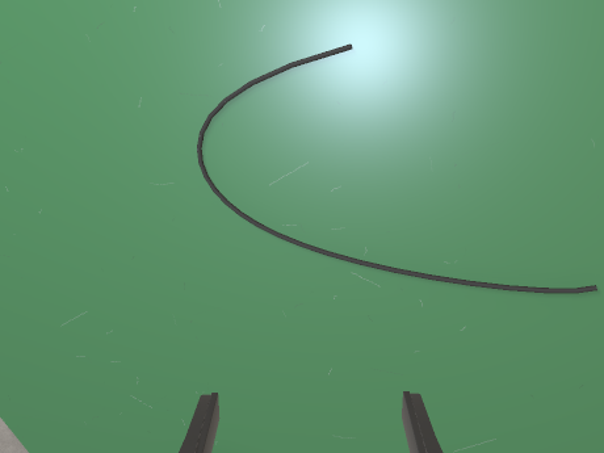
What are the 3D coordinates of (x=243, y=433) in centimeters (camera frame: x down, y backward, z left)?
(17.4, -50.6, 4.9)

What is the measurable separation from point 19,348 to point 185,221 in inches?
8.93

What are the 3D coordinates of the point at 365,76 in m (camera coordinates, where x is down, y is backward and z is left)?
(-0.094, -0.378, -0.040)

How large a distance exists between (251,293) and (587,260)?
0.236 m

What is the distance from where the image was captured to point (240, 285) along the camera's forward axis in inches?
18.05

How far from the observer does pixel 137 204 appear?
0.463 metres

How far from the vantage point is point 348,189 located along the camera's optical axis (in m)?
0.406

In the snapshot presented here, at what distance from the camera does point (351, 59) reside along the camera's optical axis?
0.378 metres

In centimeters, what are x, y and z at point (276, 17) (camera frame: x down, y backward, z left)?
(-13.3, -38.4, 1.6)

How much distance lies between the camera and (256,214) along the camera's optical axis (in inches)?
17.10

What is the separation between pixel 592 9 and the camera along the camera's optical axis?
0.327m

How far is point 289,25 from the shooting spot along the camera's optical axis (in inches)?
15.08

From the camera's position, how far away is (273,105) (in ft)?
1.324

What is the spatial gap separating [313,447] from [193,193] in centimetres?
22.5

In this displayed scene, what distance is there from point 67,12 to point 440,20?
258 mm

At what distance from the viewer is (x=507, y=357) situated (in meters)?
0.410

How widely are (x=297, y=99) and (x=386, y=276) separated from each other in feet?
0.445
